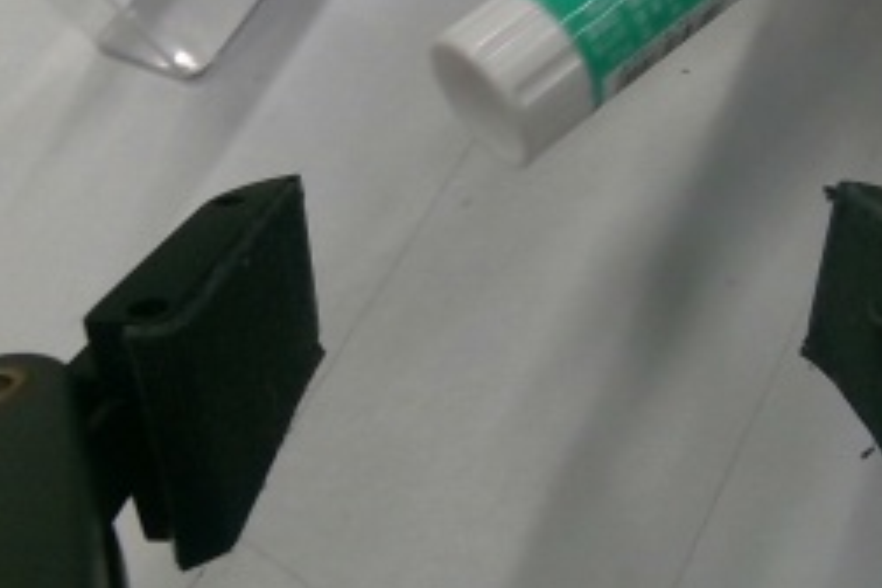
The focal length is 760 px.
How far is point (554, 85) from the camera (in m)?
0.116
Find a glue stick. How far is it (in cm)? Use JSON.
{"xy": [558, 43], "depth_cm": 11.5}
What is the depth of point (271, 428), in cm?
9.4
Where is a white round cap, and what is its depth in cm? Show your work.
Pixel: (505, 57)
Endpoints: (469, 14), (559, 139)
Size in pixels = sqrt((559 - 469)^2 + (139 - 14)^2) = 154 px
Real size: about 2.3 cm
Depth = focal length * real size / size in pixels = 760 * 2.3 / 154 = 11.4 cm
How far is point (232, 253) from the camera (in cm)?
8.6
